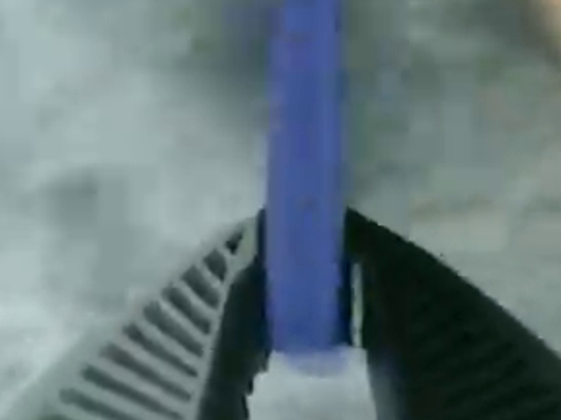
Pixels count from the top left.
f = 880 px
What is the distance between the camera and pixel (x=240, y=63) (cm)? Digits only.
12.6
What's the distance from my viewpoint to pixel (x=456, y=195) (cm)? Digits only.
13.7
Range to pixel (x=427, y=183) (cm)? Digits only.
13.6
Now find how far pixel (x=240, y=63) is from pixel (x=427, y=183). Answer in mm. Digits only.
35
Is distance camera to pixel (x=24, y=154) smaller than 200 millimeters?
yes
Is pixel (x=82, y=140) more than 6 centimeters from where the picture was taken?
yes
